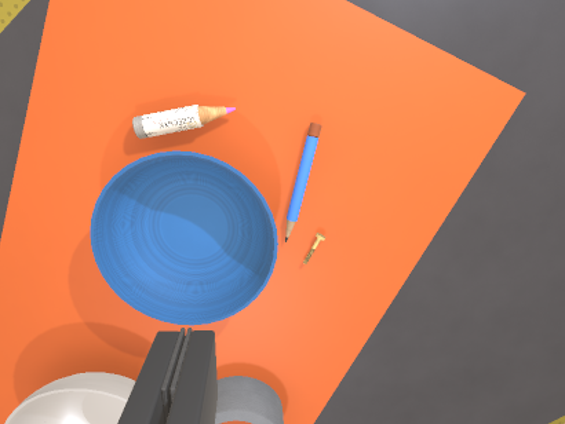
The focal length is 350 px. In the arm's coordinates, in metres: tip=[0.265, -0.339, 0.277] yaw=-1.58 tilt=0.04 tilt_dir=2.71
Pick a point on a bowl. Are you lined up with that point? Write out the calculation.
Bowl: at (183, 237)
Where the gripper would land: (234, 187)
Offset right in the image ≈ -0.051 m
Offset up in the image ≈ -0.051 m
Image right, in the arm's axes = (cos(yaw), sin(yaw)) = (cos(-1.58), sin(-1.58)) = (-0.009, -1.000)
Image up, in the arm's axes = (-sin(yaw), cos(yaw)) = (1.000, -0.009)
Move = offset right × image right + offset up × image up = -0.051 × (-0.009, -1.000) + (-0.051) × (1.000, -0.009) = (-0.051, 0.051) m
Target = tip + move = (0.265, -0.339) + (-0.051, 0.051) = (0.214, -0.288) m
Length of the move = √((-0.051)² + 0.051²) = 0.072 m
Lined up (within 0.02 m)? 0.072 ≥ 0.02, so no
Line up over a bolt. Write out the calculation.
Bolt: at (313, 248)
Where the gripper would land: (234, 187)
Offset right in the image ≈ 0.074 m
Offset up in the image ≈ -0.062 m
Image right, in the arm's axes = (cos(yaw), sin(yaw)) = (cos(-1.58), sin(-1.58)) = (-0.009, -1.000)
Image up, in the arm's axes = (-sin(yaw), cos(yaw)) = (1.000, -0.009)
Move = offset right × image right + offset up × image up = 0.074 × (-0.009, -1.000) + (-0.062) × (1.000, -0.009) = (-0.063, -0.073) m
Target = tip + move = (0.265, -0.339) + (-0.063, -0.073) = (0.202, -0.412) m
Length of the move = √((-0.063)² + (-0.073)²) = 0.096 m
Lined up before the move (within 0.02 m)? 0.096 ≥ 0.02, so no
